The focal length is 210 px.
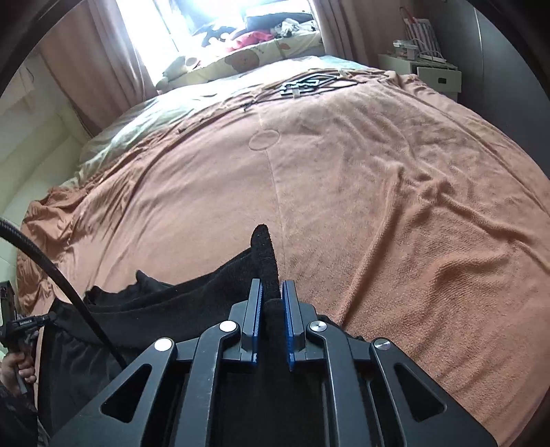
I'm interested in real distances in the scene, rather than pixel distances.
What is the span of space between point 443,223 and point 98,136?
148.8cm

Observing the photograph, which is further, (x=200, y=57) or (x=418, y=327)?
(x=200, y=57)

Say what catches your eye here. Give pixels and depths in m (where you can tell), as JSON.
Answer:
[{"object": "black garment", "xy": [165, 306]}, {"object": "patterned pillow", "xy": [241, 60], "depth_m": 1.023}, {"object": "brown blanket", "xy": [378, 193], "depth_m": 0.215}, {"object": "white bedside cabinet", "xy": [437, 77]}]

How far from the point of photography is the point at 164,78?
97.8 centimetres

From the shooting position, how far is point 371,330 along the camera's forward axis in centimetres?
14.0

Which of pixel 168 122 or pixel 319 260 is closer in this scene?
pixel 319 260

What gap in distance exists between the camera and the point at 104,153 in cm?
68.9

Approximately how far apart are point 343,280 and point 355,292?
0.02 meters

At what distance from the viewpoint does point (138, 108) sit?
92.3 centimetres

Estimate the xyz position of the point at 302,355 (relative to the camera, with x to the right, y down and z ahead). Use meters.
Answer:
(0.010, 0.045, 0.072)

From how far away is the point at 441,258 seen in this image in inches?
5.97

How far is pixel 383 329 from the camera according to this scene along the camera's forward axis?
0.450 ft

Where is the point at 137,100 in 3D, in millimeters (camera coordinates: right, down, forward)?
(-857, -823, 976)

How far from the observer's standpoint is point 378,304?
0.15 m

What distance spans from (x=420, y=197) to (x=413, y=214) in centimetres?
2.7

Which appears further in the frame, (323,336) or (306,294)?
(306,294)

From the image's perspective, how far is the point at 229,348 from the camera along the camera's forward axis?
0.239 feet

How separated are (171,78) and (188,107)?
2.009ft
